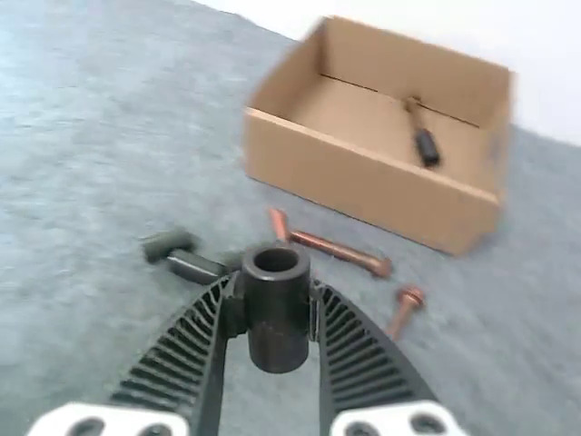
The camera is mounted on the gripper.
> How far is point column 415, row 202 from where the picture was taken?
It's roughly 29.5 centimetres from the lens.
> How far away does point column 92, row 56 sit from the point where this was shot?
Its depth is about 42.8 centimetres.
> How much distance separates the camera from point column 536, row 142?
43.0 centimetres or so.
> I need the actual distance from point column 526, row 305 to point column 536, row 142, not the on-screen one.
Around 20.9 centimetres.
> what depth is point column 62, row 165 at
33.2 centimetres, roughly.
> If I'm looking through this camera, how far away is point column 526, row 305?
30.2 centimetres or so.
> Point column 389, row 100 — depth?
43.7 centimetres.
